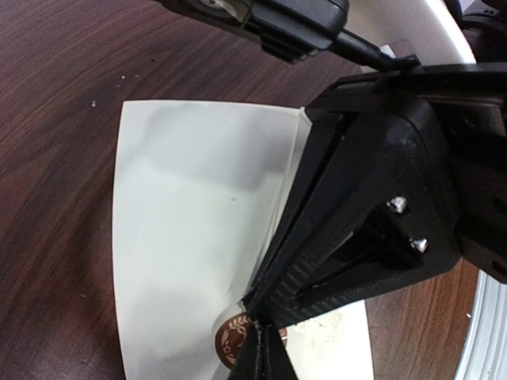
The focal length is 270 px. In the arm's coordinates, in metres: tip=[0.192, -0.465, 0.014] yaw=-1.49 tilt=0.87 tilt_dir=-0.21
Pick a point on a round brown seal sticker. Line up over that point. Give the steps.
Round brown seal sticker: at (231, 334)
Where the gripper would land: (257, 334)
Gap right in the image ≈ -0.011 m
Gap up in the image ≈ 0.001 m
Image right, in the arm's axes = (cos(yaw), sin(yaw)) = (cos(-1.49), sin(-1.49)) = (0.081, -0.997)
Image up, in the arm's axes = (-sin(yaw), cos(yaw)) = (0.997, 0.081)
Move = gap right × image right + gap up × image up = -0.011 × (0.081, -0.997) + 0.001 × (0.997, 0.081) = (0.000, 0.011) m
Goal = tip + move = (0.192, -0.465) + (0.000, 0.011) = (0.192, -0.454) m
Distance to move = √(0.000² + 0.011²) = 0.011 m
Lined up before moving (within 0.02 m)? 0.011 < 0.02, so yes
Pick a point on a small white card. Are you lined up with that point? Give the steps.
Small white card: at (204, 173)
Where the gripper would land: (257, 334)
Gap right in the image ≈ -0.026 m
Gap up in the image ≈ 0.067 m
Image right, in the arm's axes = (cos(yaw), sin(yaw)) = (cos(-1.49), sin(-1.49)) = (0.081, -0.997)
Image up, in the arm's axes = (-sin(yaw), cos(yaw)) = (0.997, 0.081)
Move = gap right × image right + gap up × image up = -0.026 × (0.081, -0.997) + 0.067 × (0.997, 0.081) = (0.065, 0.031) m
Goal = tip + move = (0.192, -0.465) + (0.065, 0.031) = (0.257, -0.434) m
Distance to move = √(0.065² + 0.031²) = 0.072 m
Lined up (within 0.02 m)? 0.072 ≥ 0.02, so no
